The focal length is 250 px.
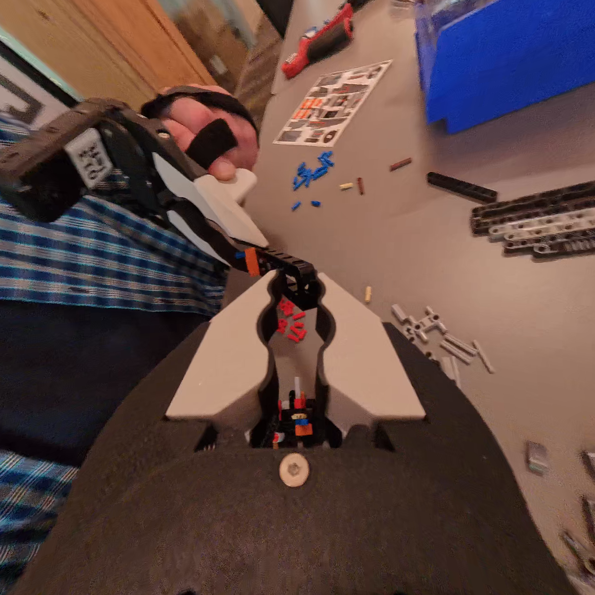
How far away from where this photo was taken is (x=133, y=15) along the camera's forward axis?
0.437m

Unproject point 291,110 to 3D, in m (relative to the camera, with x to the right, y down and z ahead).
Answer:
(-0.011, -0.359, 0.480)

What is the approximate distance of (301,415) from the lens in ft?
0.681

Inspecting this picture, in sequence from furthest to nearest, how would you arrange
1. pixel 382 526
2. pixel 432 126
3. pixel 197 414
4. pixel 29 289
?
pixel 432 126
pixel 29 289
pixel 197 414
pixel 382 526

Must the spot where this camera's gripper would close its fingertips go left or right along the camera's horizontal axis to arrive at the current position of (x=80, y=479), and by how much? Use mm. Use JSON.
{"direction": "left", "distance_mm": 45}

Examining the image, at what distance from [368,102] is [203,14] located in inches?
164.45

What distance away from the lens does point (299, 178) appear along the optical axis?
0.383 meters

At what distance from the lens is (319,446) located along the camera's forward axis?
208 mm

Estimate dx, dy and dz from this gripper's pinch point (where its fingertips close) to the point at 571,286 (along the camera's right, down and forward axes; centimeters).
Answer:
(19.0, 0.7, 2.1)

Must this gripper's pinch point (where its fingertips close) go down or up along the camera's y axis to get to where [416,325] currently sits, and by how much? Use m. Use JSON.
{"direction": "down", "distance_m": 0.038}

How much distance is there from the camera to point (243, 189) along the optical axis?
0.645 ft

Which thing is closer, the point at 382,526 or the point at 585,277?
the point at 382,526

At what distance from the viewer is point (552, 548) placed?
135 millimetres

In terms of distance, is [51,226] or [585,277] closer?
[585,277]

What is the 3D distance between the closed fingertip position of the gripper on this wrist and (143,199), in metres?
0.184

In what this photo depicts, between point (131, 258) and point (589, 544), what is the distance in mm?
440

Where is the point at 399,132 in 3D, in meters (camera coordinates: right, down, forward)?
(0.128, -0.208, 0.315)

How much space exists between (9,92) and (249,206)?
519 mm

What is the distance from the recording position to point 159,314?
0.319 meters

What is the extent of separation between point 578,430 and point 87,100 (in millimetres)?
415

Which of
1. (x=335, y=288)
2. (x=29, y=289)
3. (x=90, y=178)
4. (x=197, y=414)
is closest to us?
(x=197, y=414)

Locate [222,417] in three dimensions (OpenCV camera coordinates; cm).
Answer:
(-1.9, 3.0, 6.3)

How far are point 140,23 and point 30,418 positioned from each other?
641mm

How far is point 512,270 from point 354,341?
188 mm

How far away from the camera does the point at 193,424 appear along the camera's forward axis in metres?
0.061

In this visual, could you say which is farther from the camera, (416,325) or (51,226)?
(51,226)

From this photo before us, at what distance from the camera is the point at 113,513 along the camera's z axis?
4.3 centimetres
